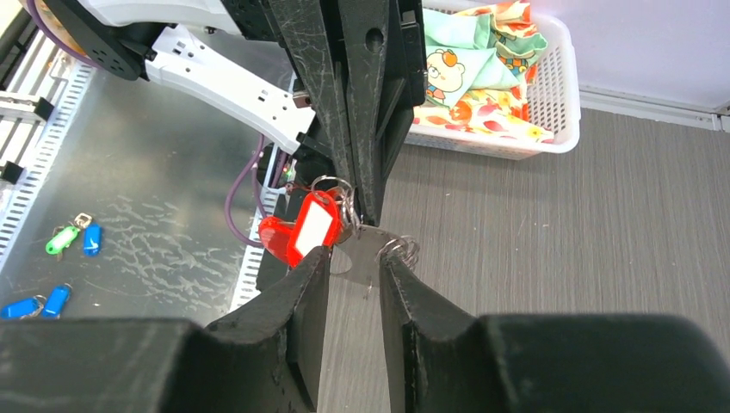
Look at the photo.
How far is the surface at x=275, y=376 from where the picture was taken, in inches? 2.4
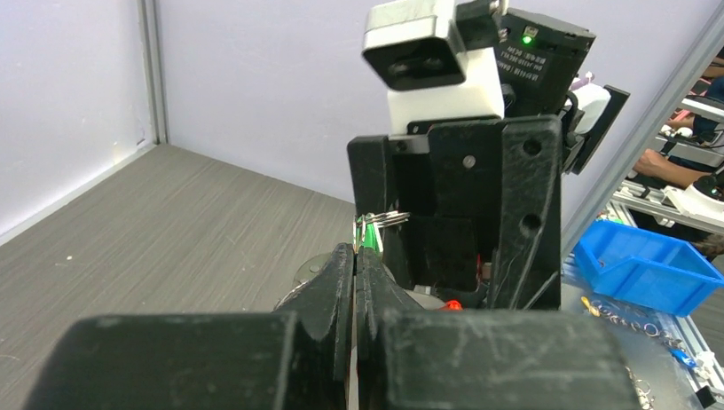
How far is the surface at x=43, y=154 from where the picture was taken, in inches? 26.9
